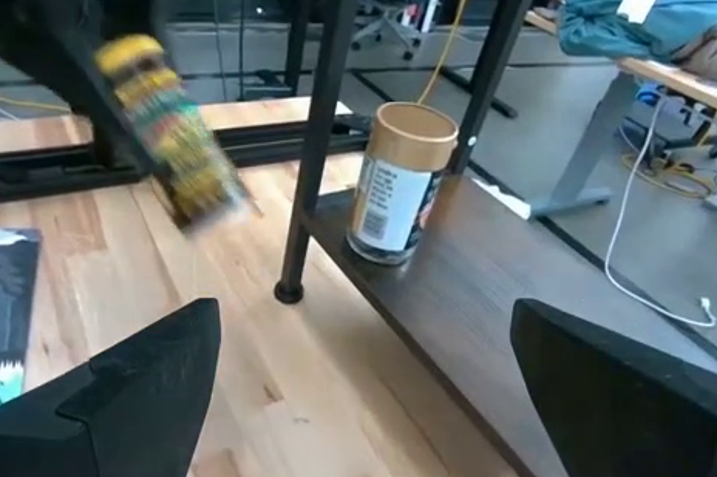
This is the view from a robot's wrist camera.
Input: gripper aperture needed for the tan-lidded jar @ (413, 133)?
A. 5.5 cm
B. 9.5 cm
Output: A
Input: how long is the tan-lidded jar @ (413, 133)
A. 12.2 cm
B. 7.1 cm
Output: A
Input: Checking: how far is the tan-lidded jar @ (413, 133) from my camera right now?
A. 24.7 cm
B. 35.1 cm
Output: B
